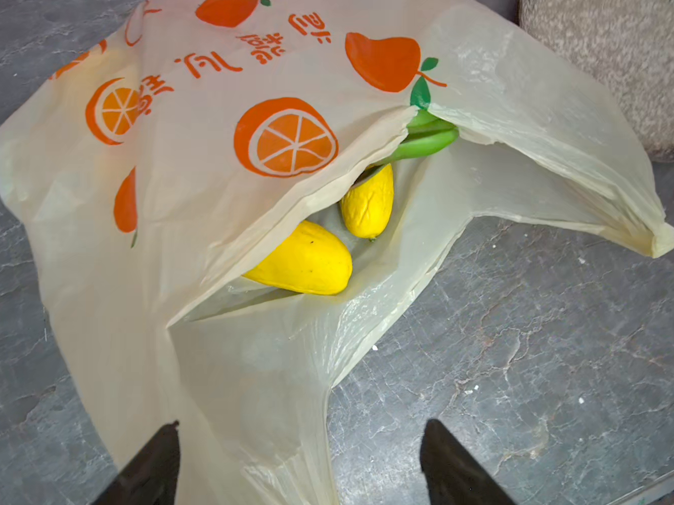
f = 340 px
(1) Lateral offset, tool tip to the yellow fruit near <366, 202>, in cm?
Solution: 5.5 cm to the right
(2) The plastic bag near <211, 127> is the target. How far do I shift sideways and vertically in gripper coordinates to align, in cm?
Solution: 4.7 cm to the left, 5.9 cm up
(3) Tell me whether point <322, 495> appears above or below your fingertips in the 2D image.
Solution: below
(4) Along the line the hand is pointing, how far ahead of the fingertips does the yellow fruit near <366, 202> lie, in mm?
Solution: 203 mm
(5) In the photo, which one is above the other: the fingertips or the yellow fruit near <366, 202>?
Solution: the yellow fruit near <366, 202>
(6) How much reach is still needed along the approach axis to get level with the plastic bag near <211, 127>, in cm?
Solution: 12.4 cm
